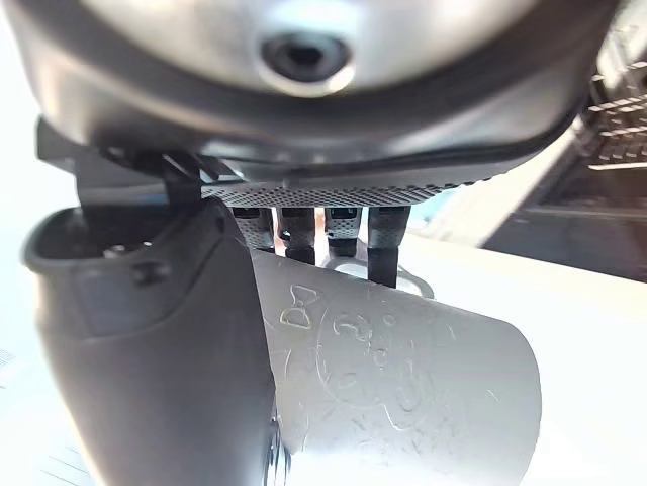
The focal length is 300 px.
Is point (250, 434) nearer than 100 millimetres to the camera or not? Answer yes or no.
yes
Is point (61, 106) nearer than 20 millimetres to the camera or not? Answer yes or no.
no
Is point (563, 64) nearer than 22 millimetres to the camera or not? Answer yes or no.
no
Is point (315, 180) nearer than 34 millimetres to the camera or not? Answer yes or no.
no
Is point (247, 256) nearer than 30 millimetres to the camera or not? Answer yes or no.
no
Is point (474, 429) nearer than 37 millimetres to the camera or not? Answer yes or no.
no
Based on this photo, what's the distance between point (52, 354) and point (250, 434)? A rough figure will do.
41 millimetres
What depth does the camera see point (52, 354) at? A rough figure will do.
45 millimetres
